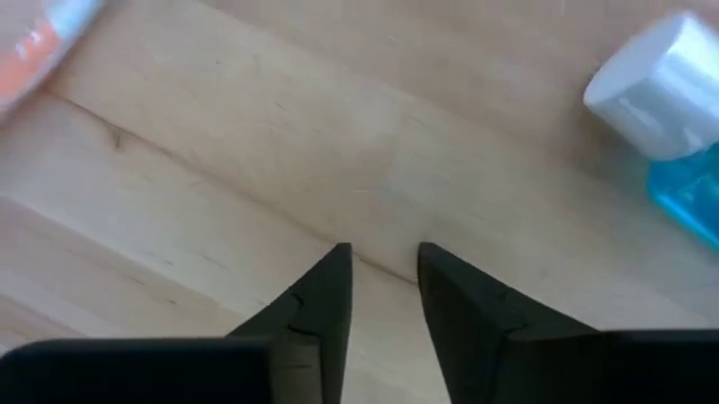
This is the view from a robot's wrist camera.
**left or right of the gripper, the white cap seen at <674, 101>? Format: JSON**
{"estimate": "right"}

